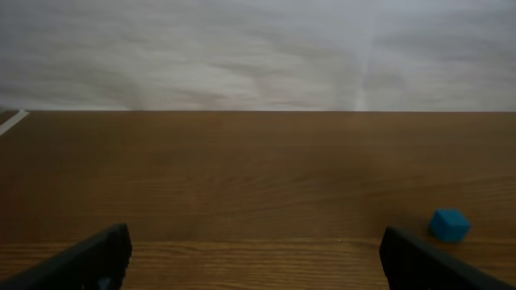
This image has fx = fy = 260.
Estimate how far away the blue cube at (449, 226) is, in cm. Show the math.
True span ≈ 3.7 cm
Endpoints: (449, 209), (449, 242)
Span in the image = 242 - 209 = 33 px
Depth = focal length * true span / span in the image = 260 * 3.7 / 33 = 29.2 cm
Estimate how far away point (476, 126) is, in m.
0.578
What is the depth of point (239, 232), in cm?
31.9
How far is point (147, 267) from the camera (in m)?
0.276
